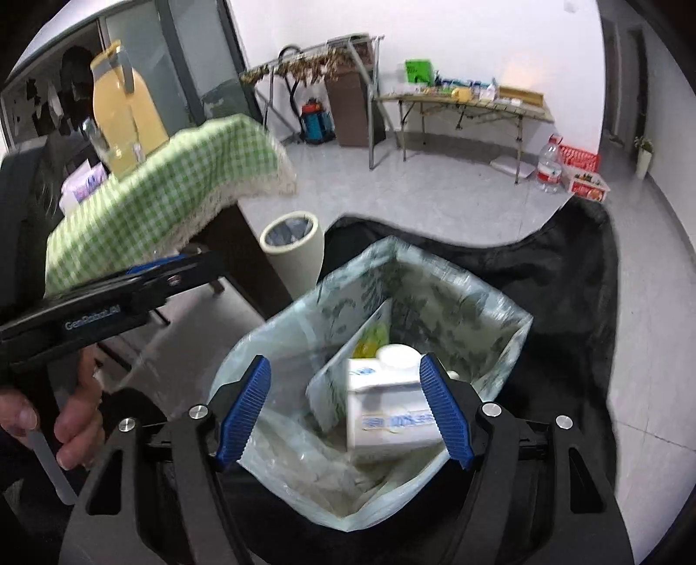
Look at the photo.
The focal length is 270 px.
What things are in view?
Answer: A plastic bag with a white box in it, a small lined bin, a table with a green checked cloth, a jug, a folding table with items on it, a large water bottle and a red basket are in view.
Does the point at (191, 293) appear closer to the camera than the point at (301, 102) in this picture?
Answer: yes
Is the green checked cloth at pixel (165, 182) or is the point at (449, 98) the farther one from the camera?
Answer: the point at (449, 98)
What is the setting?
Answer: A room with a tiled floor.
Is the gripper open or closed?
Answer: It is open.
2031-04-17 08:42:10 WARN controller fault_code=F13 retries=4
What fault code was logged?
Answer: The logged fault code was F13.
